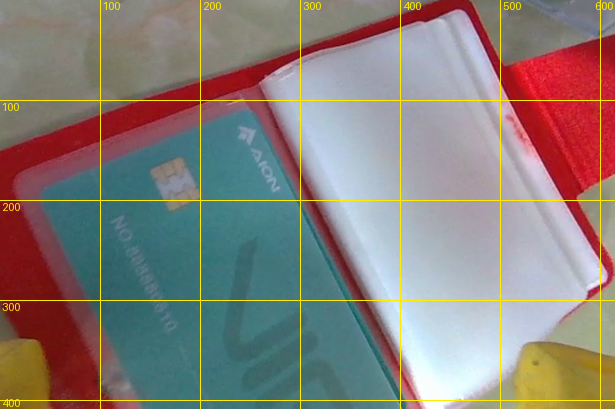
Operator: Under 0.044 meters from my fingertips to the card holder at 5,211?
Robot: no
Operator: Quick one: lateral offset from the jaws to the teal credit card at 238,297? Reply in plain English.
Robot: Relative to the jaws, the side-to-side position of the teal credit card at 238,297 is 0.010 meters to the left.
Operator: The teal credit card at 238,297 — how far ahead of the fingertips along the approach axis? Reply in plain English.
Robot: For the fingertips to be even with the teal credit card at 238,297, the arm must advance 0.016 meters.
